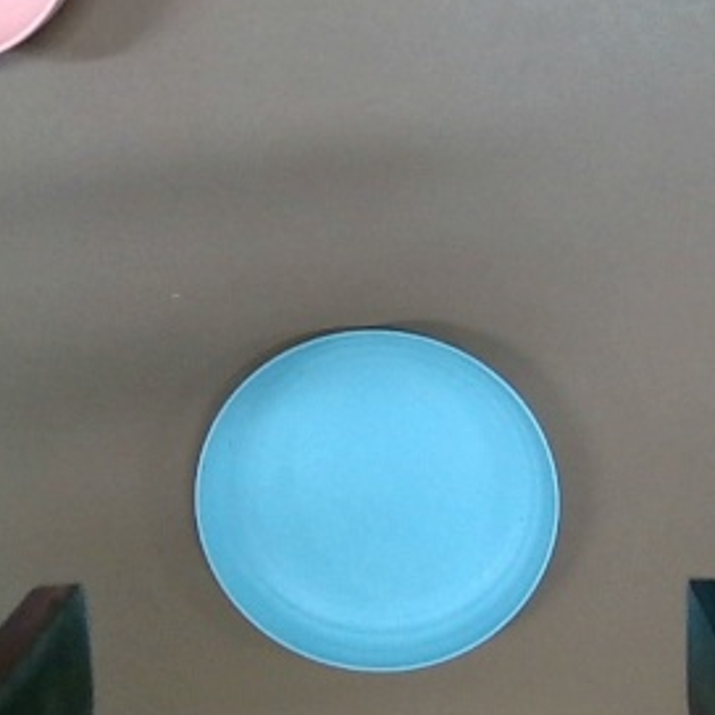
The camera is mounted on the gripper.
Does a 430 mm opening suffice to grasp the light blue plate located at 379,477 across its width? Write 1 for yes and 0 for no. 1
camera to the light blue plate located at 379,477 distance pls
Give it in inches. 22.9
